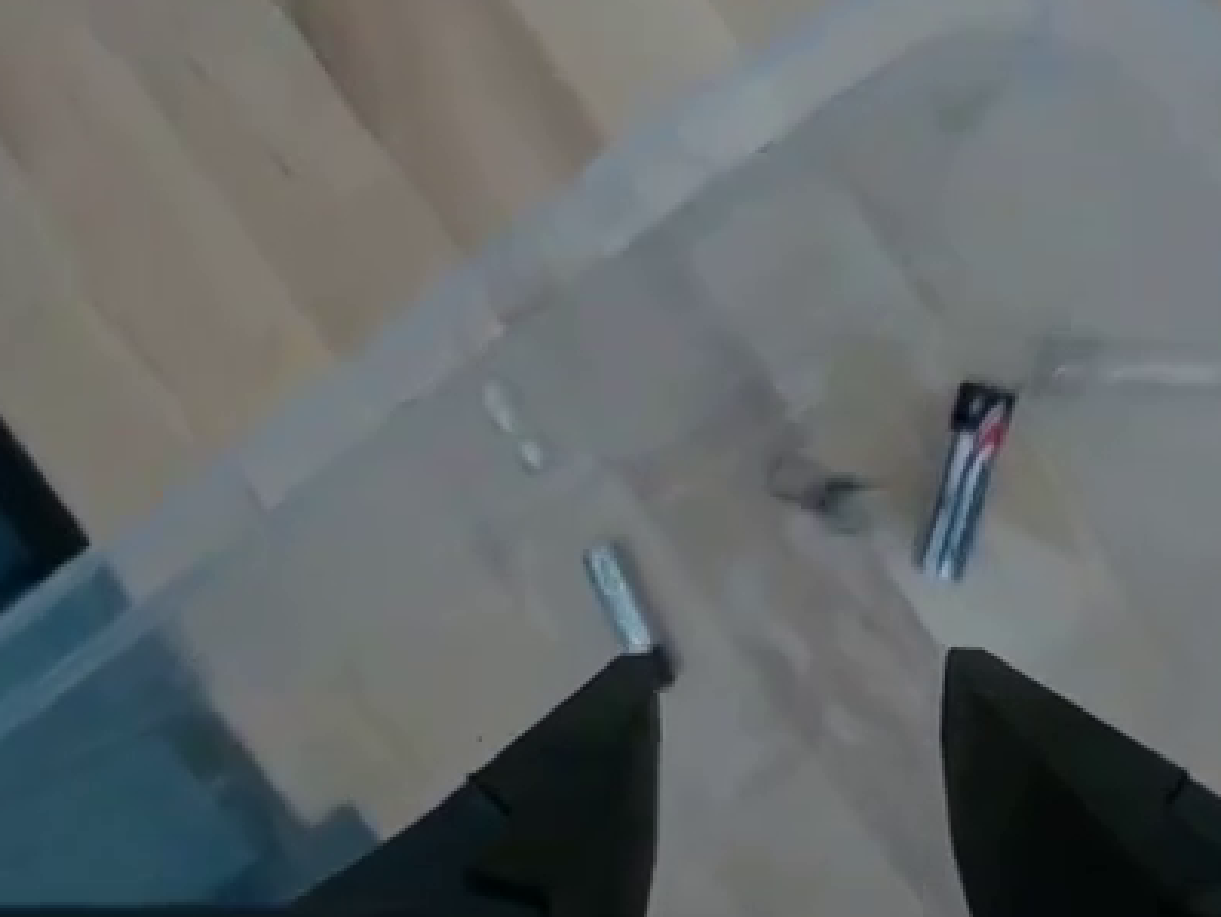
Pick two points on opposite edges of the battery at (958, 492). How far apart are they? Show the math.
Real size ≈ 4.9 cm
Edge pixels: (934, 574), (989, 389)
Apparent size = √((989 - 934)² + (574 - 389)²) = 193 px
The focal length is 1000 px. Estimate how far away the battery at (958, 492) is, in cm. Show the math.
Distance = focal length · real size / apparent size = 1000 · 4.9 / 193 = 25.4 cm
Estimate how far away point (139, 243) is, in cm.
28.4
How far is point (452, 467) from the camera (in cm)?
27.9
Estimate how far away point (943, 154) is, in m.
0.244
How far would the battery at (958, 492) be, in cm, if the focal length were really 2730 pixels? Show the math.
Distance = focal length · real size / apparent size = 2730 · 4.9 / 193 = 69.3 cm
